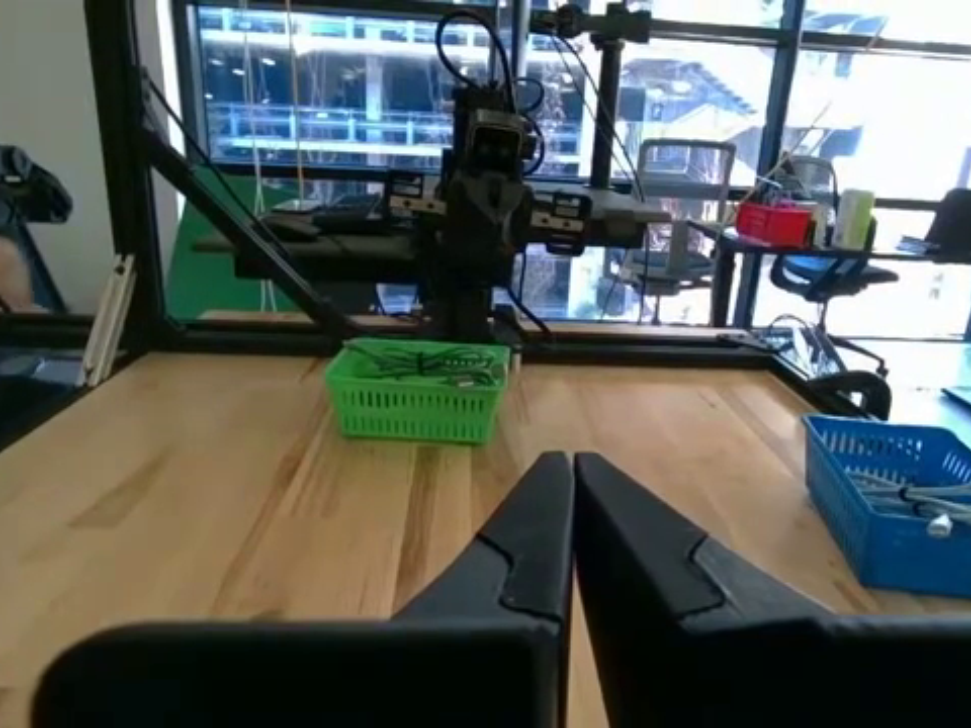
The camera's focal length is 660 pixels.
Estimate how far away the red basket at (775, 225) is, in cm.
235.1
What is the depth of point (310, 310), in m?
0.745
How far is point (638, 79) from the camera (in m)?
3.467
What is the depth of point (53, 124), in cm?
280.4
